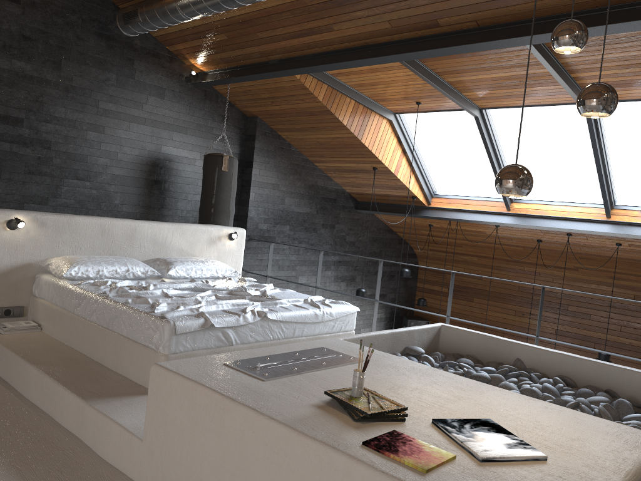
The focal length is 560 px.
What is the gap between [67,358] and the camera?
12.1 feet

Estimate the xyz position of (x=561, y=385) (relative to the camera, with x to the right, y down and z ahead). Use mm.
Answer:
(1481, 897, 3407)

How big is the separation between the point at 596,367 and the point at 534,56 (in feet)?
9.84

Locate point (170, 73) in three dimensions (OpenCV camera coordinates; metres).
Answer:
(-1.87, -2.06, 6.91)

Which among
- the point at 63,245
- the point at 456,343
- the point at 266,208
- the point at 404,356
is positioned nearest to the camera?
the point at 404,356

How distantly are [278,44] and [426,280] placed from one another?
6.59 m

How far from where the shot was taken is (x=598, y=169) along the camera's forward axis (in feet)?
21.4

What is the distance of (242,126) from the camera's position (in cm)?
787

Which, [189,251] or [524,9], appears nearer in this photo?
[524,9]

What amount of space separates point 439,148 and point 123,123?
4280 millimetres

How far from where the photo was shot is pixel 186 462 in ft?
7.67

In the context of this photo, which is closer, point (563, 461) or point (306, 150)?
point (563, 461)

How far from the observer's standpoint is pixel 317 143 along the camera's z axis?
7.94 metres

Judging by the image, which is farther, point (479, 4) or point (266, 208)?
point (266, 208)

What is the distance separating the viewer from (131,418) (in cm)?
282

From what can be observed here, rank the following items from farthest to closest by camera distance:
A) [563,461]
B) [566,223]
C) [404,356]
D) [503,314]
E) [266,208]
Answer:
[503,314] > [266,208] > [566,223] > [404,356] > [563,461]

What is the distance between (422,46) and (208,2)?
196 cm

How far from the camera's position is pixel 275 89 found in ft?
22.4

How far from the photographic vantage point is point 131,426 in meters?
2.73

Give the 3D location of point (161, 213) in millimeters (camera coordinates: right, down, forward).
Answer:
(-2009, -322, 7027)

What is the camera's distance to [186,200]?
7284 mm

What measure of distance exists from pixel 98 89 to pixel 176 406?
193 inches

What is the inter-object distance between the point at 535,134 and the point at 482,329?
4588 millimetres
